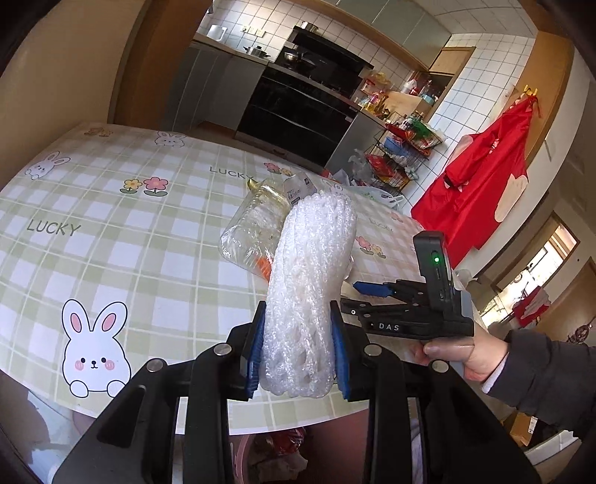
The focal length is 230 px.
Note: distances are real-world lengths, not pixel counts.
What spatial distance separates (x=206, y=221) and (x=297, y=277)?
245 millimetres

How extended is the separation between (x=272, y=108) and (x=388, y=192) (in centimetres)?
122.8

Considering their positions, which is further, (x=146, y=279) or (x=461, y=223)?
(x=461, y=223)

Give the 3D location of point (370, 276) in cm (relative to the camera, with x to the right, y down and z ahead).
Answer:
(13.5, 5.2, 40.0)

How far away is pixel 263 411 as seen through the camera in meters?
0.165

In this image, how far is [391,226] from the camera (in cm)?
65.0

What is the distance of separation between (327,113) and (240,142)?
84.0 cm

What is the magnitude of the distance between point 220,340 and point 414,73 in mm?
2989

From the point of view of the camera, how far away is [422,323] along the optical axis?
0.200 metres

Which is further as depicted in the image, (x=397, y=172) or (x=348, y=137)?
(x=348, y=137)

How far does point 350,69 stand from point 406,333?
2578mm

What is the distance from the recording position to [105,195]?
23.7 cm

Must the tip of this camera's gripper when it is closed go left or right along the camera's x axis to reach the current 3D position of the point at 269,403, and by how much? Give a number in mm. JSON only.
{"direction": "left", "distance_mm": 24}

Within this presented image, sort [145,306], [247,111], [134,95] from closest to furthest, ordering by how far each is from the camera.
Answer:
[145,306]
[134,95]
[247,111]

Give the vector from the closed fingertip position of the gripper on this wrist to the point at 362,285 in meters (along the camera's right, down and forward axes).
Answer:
(0.100, 0.023, 0.202)

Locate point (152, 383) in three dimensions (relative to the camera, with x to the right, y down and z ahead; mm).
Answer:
(-48, 45, 55)

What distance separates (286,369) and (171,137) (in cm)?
55.5

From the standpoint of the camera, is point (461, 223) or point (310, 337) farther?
point (461, 223)

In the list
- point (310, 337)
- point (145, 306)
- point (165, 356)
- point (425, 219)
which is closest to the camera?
point (310, 337)

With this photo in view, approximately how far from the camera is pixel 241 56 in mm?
1383

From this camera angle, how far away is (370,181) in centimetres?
165.5

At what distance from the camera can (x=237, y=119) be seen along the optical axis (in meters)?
1.801

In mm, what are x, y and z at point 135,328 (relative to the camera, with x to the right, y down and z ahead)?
(-146, 73, 161)

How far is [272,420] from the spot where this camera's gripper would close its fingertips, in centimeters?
12.5

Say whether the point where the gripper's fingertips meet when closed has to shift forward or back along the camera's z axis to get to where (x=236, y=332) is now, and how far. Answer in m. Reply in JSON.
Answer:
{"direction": "back", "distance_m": 0.040}

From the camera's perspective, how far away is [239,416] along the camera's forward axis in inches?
5.99

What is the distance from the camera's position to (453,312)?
7.56 inches
